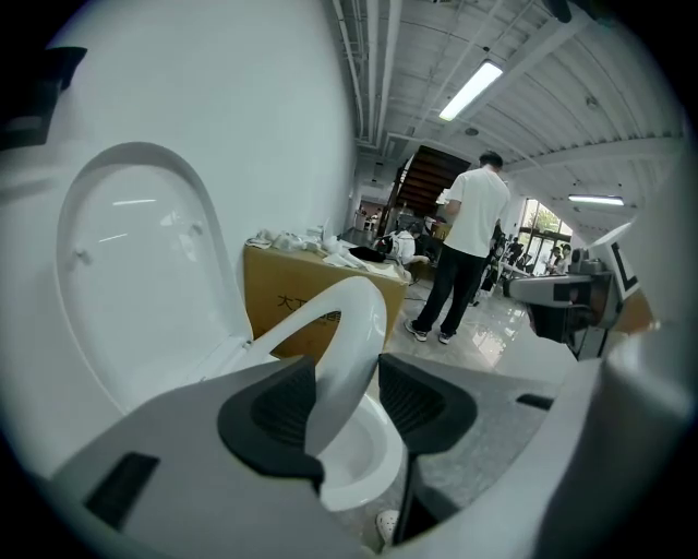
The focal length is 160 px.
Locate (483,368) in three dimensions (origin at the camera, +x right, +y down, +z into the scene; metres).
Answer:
(1.183, 0.816, 1.059)

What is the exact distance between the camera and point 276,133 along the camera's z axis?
68.2 cm

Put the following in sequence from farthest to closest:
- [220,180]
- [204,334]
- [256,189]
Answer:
1. [256,189]
2. [220,180]
3. [204,334]

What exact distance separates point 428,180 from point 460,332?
376.2 centimetres

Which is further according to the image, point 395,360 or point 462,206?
point 462,206

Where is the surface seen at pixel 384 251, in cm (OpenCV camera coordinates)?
(46.2, -27.9, 197.8)

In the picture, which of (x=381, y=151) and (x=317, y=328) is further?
(x=381, y=151)

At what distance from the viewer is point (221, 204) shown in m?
0.523

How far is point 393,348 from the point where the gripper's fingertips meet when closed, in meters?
1.274

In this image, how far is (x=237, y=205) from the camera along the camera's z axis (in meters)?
0.609

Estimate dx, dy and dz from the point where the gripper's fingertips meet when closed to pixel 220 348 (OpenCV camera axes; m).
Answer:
(-0.353, 0.151, 0.253)

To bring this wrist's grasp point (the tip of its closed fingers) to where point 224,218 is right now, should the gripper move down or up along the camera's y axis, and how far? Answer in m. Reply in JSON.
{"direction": "up", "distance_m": 0.278}

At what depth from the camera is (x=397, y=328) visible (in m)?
1.474

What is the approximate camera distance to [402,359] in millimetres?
81

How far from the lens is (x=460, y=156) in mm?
2618

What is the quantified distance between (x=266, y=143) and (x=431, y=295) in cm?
153.4

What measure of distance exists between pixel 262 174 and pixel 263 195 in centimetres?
11.6

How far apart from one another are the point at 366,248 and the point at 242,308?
796 mm

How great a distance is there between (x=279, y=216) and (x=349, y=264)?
61.4 cm

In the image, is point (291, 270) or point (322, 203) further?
point (322, 203)

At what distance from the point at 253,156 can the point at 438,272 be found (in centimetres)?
142.2

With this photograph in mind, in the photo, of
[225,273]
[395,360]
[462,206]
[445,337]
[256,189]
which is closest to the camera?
[395,360]

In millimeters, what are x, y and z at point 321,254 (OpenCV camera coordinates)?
(-138, -105, 875)

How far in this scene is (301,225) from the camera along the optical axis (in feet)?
4.655

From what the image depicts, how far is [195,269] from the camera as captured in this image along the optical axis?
0.306 metres

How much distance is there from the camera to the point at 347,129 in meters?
2.079

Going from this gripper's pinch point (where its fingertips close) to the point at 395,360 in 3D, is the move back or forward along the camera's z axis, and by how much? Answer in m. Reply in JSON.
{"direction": "back", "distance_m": 0.027}
